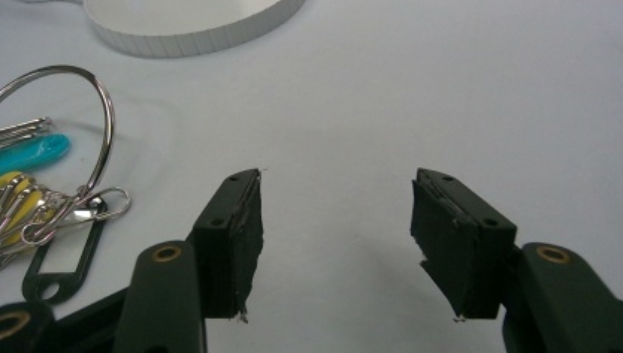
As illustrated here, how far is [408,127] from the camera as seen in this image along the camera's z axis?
0.16 metres

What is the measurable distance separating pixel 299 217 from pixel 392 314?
0.05 m

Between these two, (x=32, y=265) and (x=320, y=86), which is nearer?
(x=32, y=265)

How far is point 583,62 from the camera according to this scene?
0.602 feet

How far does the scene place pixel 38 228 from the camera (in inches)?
5.06

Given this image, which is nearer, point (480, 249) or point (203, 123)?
point (480, 249)

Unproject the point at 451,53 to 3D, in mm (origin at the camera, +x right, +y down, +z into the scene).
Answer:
(85, -74, 195)

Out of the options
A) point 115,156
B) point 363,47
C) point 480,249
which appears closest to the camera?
point 480,249

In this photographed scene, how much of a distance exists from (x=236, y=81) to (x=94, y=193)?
0.10 m

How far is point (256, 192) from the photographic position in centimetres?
8.8

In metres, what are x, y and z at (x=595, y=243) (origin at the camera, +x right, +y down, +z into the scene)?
(0.109, 0.026, 0.124)

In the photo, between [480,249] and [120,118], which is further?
[120,118]

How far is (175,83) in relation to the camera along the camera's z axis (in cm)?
19.3

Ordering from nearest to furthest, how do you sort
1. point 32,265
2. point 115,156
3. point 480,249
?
1. point 480,249
2. point 32,265
3. point 115,156

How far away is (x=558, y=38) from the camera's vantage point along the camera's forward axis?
0.646 ft

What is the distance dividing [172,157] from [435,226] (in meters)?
0.13

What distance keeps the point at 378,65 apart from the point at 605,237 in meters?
0.13

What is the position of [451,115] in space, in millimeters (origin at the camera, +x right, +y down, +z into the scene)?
(72, -31, 165)

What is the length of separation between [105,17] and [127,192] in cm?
14.5

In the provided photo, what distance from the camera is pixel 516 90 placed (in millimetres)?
173

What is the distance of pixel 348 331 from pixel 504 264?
2.44 inches

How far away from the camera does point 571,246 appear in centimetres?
12.4

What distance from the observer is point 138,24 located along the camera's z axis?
0.21 m
